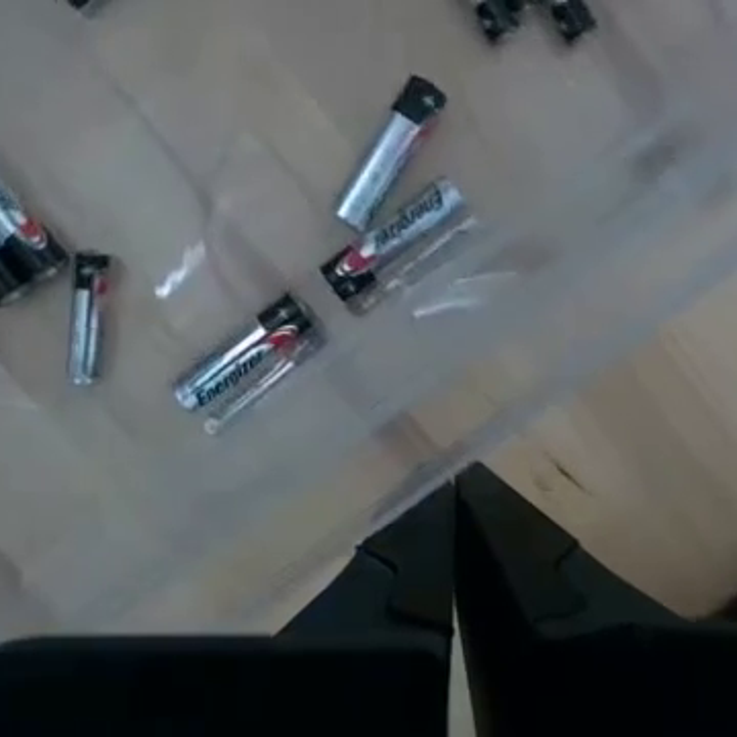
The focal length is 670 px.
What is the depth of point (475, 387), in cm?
22.3
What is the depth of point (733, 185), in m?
0.216
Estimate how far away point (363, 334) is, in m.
0.221
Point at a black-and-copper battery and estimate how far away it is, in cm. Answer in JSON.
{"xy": [261, 344], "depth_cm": 22.1}
